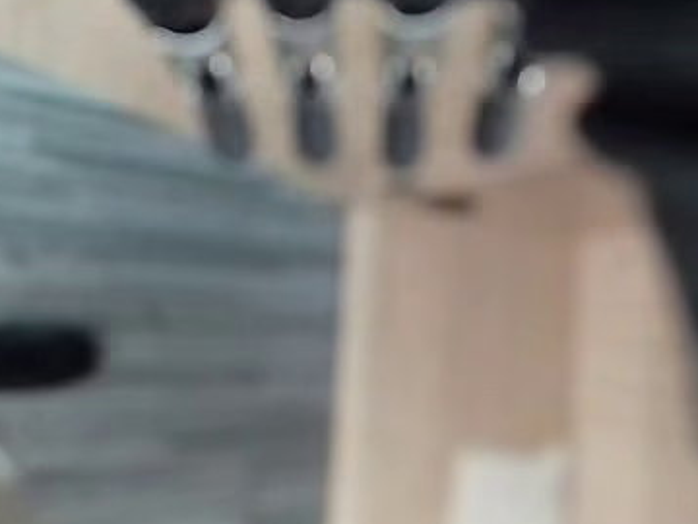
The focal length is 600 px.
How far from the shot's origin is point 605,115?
0.253ft

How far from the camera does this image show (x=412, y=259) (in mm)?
564

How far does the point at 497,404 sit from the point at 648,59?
1.763ft

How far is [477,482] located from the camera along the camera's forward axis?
550 mm

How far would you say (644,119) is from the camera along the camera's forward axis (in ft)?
0.247

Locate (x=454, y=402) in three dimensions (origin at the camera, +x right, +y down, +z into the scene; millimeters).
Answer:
(100, 134, 556)

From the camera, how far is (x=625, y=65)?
0.071 meters

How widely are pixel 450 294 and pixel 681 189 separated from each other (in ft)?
1.613

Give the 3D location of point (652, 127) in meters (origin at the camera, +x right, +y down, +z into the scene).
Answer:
(0.037, -0.016, 0.076)

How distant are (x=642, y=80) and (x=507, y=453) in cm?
54.9

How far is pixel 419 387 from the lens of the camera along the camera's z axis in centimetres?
55.0

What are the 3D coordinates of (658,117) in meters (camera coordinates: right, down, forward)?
(0.037, -0.017, 0.075)

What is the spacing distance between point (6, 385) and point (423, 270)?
1.214 ft

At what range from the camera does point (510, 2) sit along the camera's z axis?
7.7cm

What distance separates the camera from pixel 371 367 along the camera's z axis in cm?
55.4

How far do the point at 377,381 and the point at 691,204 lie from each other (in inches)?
18.88

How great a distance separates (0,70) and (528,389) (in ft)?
1.787

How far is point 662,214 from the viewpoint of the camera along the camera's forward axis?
8.2cm
